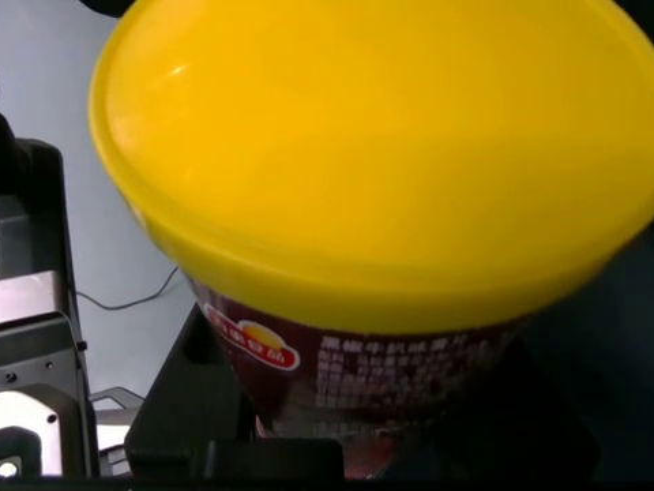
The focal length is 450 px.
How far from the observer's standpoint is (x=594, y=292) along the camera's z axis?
1.095 feet

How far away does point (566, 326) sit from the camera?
31.8 cm

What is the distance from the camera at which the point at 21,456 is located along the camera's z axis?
0.37 metres

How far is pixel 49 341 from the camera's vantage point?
1.368 feet

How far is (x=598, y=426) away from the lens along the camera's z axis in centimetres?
28.4

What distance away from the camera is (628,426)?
0.28 meters

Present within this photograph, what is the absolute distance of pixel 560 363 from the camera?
0.998 ft

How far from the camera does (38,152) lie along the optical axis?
52.5cm

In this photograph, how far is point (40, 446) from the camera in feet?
1.19
